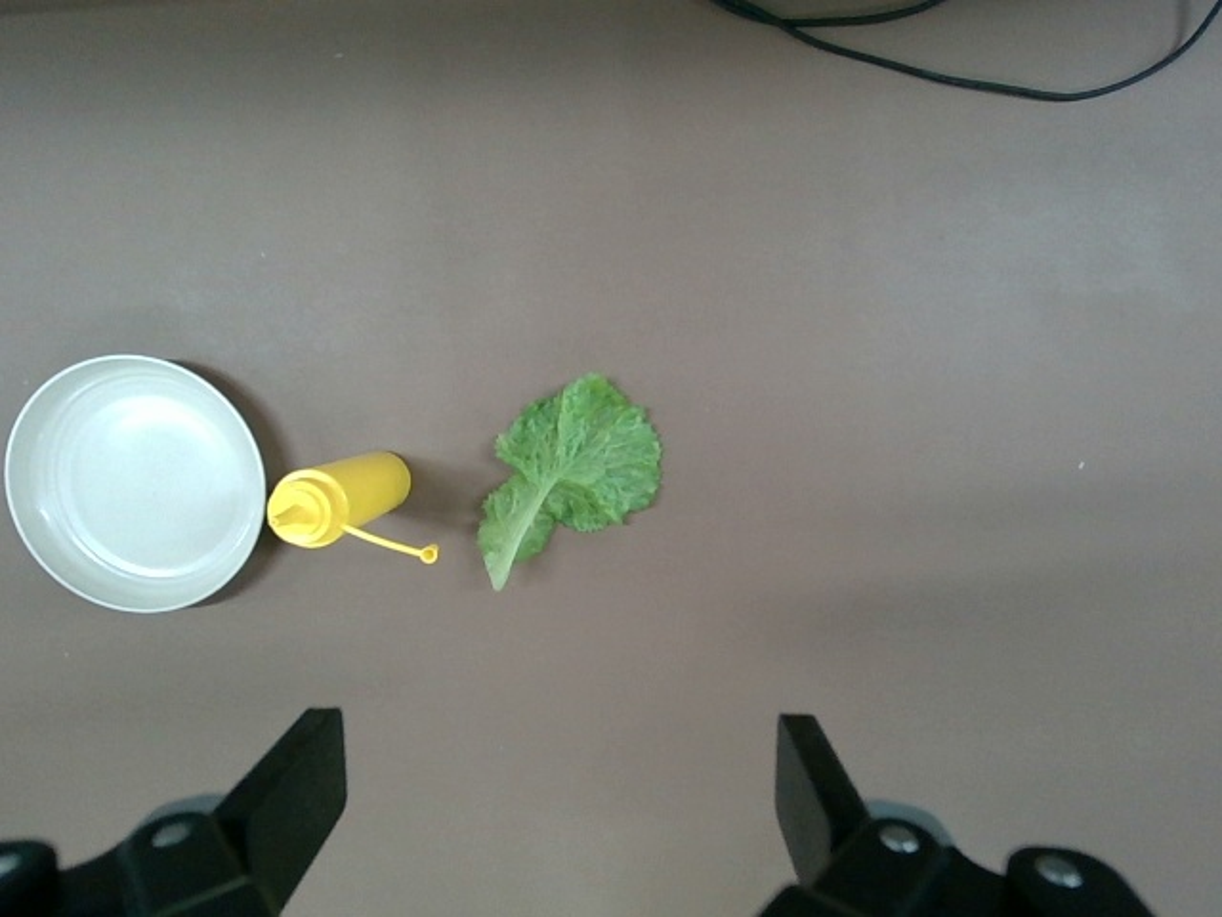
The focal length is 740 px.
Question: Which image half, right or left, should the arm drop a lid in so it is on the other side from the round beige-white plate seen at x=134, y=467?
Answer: right

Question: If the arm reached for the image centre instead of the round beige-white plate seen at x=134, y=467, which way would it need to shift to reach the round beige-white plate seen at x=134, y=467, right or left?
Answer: left

